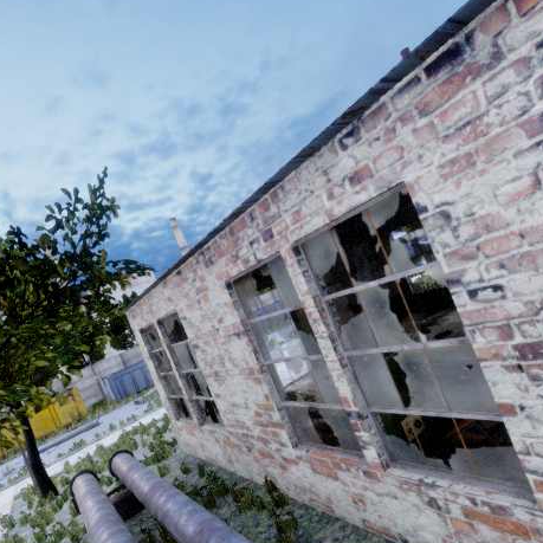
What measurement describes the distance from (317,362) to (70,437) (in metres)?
16.8

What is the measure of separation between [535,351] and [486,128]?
68.5 inches

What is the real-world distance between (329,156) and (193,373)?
10.2 metres

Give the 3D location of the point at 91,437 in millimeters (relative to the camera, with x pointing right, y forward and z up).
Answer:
(-10266, 19846, -9466)

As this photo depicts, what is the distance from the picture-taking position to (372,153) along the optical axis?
3746 mm

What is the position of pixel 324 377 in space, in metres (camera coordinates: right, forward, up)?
(1.89, 13.82, -3.96)

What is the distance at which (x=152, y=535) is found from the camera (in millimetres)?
6894

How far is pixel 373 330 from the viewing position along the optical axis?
29.1 ft

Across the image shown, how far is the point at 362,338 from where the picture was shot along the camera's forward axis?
341 inches

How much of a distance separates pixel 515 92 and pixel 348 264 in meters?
6.23

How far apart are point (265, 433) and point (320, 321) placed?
330cm

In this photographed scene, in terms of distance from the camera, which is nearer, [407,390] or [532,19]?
[532,19]

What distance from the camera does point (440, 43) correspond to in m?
3.03

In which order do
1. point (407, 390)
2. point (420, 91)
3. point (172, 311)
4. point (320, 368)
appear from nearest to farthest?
point (420, 91), point (407, 390), point (172, 311), point (320, 368)

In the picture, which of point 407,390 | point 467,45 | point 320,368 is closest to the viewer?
point 467,45

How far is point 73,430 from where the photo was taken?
2452 centimetres

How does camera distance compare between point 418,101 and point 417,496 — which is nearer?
point 418,101

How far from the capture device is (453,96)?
3.12 meters

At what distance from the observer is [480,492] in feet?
12.8

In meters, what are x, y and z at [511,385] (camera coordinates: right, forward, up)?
(2.01, 3.34, -0.98)

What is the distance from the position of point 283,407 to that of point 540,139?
5154 mm

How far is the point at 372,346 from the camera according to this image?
8.71 metres

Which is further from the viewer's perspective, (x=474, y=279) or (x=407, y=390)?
(x=407, y=390)
